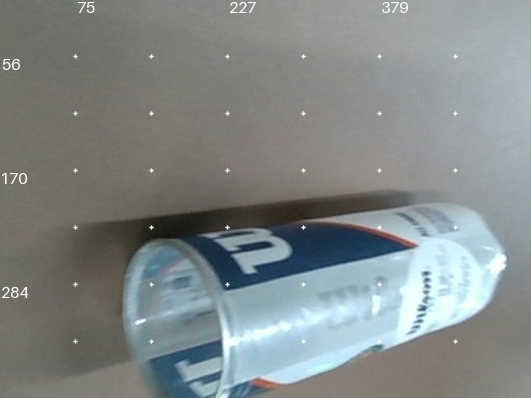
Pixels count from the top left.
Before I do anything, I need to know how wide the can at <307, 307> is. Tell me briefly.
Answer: Around 68 mm across.
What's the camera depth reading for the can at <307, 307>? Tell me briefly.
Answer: Around 268 mm.
